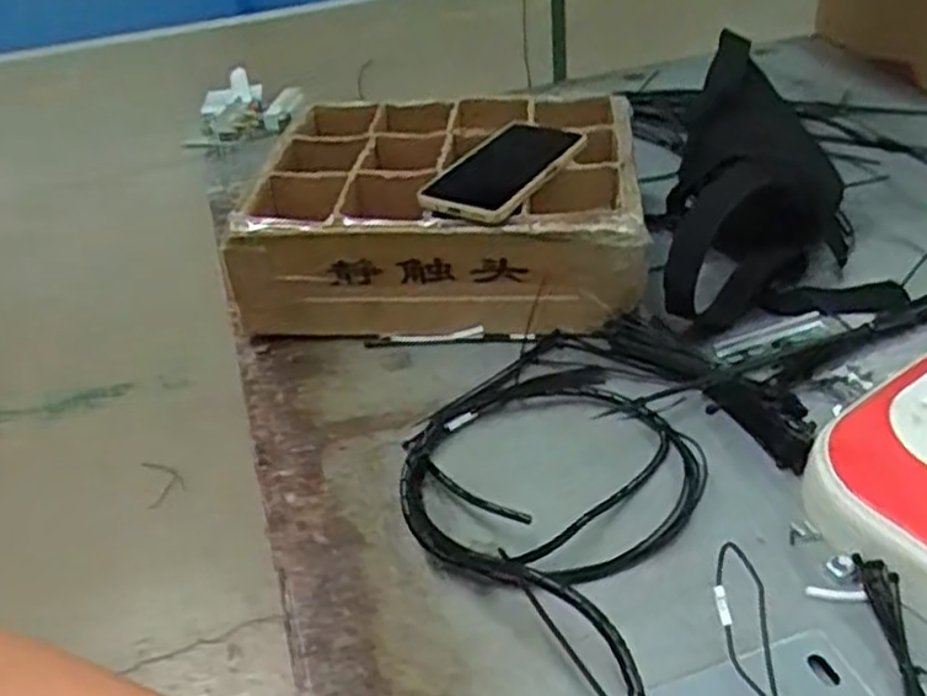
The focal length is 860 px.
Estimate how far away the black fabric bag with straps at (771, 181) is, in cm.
77.8
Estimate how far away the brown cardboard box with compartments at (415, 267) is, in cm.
81.4
